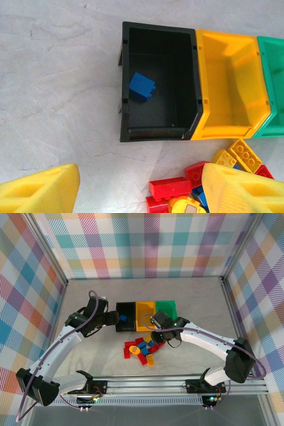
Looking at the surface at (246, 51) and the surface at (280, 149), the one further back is the surface at (280, 149).
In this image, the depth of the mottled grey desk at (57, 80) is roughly 11.9 inches.
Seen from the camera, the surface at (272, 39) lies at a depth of 12.4 inches.
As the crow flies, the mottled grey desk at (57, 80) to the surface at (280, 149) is 18.4 inches.
